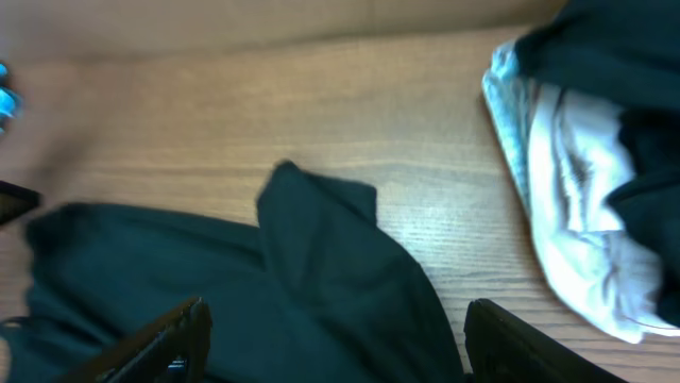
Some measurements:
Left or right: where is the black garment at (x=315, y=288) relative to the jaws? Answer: Left.
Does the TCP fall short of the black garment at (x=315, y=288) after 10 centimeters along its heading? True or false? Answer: True.
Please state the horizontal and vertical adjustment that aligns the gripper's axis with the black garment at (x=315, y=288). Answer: Left: 2.2 centimeters, down: 15.0 centimeters.
